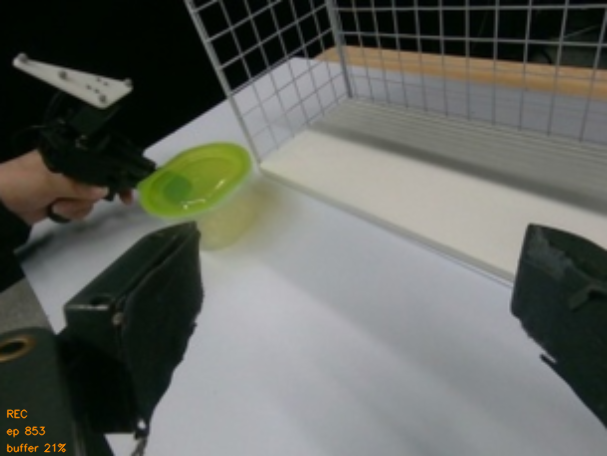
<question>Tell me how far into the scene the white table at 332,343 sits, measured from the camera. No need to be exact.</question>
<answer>around 28 cm</answer>
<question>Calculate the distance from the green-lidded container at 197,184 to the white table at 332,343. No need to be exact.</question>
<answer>around 22 cm</answer>
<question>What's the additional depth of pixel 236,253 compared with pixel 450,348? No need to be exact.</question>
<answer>around 12 cm</answer>
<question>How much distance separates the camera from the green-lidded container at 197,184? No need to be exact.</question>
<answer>around 41 cm</answer>
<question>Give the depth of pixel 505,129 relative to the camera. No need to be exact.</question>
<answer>around 38 cm</answer>
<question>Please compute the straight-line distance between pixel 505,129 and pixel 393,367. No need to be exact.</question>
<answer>around 25 cm</answer>
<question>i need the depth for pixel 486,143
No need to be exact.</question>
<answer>around 37 cm</answer>
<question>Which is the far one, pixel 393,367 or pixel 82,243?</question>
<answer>pixel 82,243</answer>
